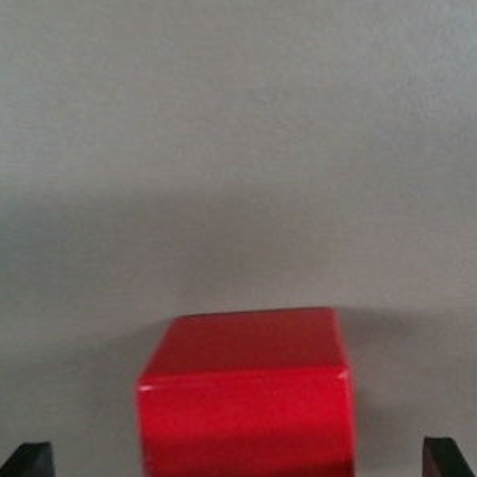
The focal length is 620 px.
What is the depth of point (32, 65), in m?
0.172
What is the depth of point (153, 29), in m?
0.171
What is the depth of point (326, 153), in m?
0.176
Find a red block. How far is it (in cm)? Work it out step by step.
Position in the image: (241, 391)
Opposite edges: (142, 444), (352, 430)
Span in pixels = sqrt((352 - 142)^2 + (444 - 430)^2) = 210 px
Physical span: about 4.8 cm
Distance = focal length * physical span / span in pixels = 620 * 4.8 / 210 = 14.2 cm
